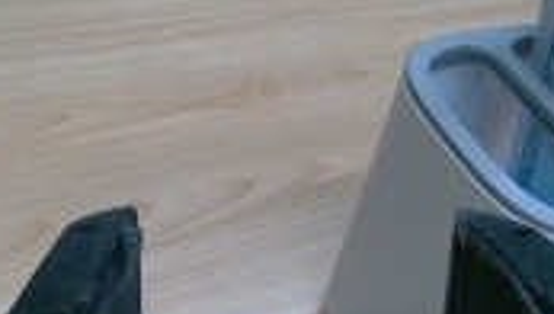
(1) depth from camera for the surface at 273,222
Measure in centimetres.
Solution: 29.6 centimetres
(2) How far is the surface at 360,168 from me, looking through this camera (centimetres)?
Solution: 33.2 centimetres
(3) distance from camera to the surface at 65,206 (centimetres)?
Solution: 28.0 centimetres
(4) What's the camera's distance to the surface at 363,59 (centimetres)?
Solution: 39.7 centimetres
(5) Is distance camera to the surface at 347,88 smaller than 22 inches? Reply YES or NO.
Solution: YES
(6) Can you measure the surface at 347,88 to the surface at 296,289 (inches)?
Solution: 5.5 inches
